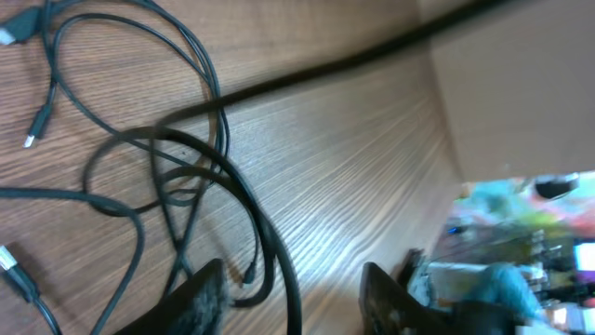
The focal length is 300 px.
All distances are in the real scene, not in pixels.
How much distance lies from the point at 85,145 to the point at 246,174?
13.6 centimetres

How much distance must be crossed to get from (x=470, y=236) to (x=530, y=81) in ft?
6.89

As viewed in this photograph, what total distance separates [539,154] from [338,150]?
0.59 metres

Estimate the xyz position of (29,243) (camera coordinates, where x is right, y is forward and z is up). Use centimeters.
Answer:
(-15.9, 17.6, -4.4)

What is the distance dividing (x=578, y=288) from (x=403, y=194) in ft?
6.07

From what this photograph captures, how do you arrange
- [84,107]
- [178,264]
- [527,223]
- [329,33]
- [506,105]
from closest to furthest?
[84,107] < [178,264] < [329,33] < [506,105] < [527,223]

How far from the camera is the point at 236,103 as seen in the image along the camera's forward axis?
298 millimetres

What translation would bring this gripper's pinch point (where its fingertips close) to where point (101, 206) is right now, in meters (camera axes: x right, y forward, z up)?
(-0.133, 0.109, 0.008)

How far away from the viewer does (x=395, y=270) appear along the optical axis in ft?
1.64

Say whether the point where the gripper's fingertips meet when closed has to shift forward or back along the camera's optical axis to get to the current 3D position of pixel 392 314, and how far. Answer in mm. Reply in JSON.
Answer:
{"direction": "back", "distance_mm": 28}

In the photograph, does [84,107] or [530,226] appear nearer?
[84,107]

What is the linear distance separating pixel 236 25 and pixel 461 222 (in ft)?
8.53

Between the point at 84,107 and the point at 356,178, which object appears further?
the point at 356,178

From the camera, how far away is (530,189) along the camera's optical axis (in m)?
2.09

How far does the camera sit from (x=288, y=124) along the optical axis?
34.8 centimetres

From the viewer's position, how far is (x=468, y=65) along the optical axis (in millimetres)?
714

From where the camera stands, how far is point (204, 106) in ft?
0.89

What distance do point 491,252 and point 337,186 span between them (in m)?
2.43

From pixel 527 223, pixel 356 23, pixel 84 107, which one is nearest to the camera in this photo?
pixel 84 107

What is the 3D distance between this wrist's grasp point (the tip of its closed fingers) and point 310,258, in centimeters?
26.5

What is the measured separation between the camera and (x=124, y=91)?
0.22 m

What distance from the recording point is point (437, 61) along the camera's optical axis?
75.0 centimetres

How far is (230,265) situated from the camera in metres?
0.27

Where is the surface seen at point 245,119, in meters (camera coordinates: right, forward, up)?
(-0.053, 0.304, 0.049)

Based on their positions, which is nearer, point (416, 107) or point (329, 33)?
point (329, 33)

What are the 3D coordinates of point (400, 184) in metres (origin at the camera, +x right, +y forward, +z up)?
(0.184, 0.544, -0.029)

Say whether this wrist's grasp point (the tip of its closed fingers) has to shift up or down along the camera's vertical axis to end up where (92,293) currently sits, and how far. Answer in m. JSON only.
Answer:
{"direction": "down", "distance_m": 0.048}
